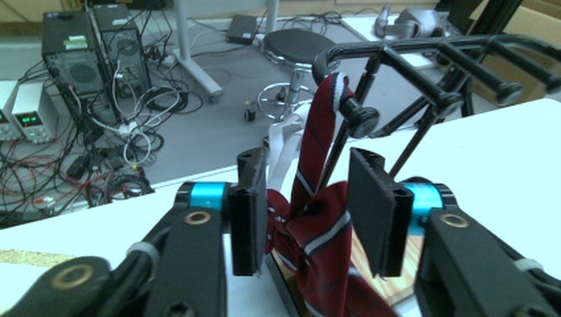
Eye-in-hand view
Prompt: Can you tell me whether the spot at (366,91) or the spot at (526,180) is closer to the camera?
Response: The spot at (366,91).

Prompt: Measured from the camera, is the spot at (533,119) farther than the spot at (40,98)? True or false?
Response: False.

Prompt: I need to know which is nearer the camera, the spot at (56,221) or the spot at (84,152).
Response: The spot at (56,221).

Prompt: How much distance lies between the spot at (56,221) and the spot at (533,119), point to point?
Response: Around 74.1 centimeters.

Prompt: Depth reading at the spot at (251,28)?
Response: Around 214.2 centimeters.

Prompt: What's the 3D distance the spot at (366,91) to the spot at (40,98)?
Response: Around 141.9 centimeters.

